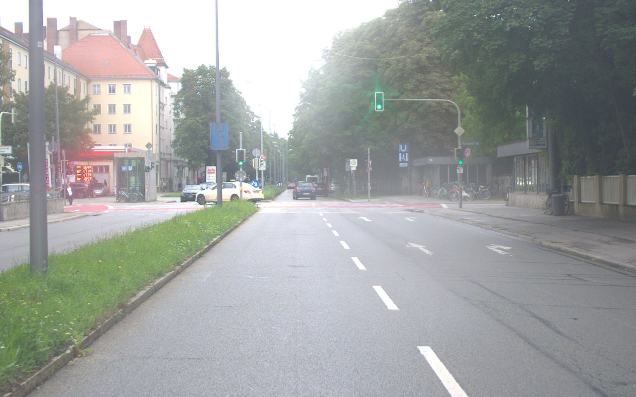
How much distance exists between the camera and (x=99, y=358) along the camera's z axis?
31.3 ft

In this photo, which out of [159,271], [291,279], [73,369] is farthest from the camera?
[291,279]

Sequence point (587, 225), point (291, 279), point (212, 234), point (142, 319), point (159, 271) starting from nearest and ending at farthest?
point (142, 319) → point (159, 271) → point (291, 279) → point (212, 234) → point (587, 225)

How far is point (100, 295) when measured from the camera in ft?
36.8

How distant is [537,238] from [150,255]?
53.2 feet

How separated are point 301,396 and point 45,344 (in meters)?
1.95

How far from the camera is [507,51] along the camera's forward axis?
98.8ft

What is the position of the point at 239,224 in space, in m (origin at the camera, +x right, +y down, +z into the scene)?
(-2.21, 0.85, 32.89)

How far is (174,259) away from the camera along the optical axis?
1732 centimetres

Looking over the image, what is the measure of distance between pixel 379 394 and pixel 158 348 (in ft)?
9.38

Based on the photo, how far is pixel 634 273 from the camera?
65.9ft

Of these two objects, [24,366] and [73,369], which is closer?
[24,366]

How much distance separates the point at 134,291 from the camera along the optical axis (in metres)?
12.4

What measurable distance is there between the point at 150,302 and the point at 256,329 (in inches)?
99.3

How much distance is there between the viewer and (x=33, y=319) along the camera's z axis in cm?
851

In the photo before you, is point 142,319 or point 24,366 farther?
point 142,319

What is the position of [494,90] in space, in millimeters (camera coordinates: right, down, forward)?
(5393, -3122, 34224)

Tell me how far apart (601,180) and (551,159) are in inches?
403

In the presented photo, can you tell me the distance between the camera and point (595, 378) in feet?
28.7

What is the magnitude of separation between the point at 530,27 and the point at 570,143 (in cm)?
1533

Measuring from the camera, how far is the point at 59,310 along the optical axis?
9985mm

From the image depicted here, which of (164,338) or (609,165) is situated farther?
(609,165)

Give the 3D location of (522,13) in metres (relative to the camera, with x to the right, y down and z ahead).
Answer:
(5.14, -4.46, 28.18)
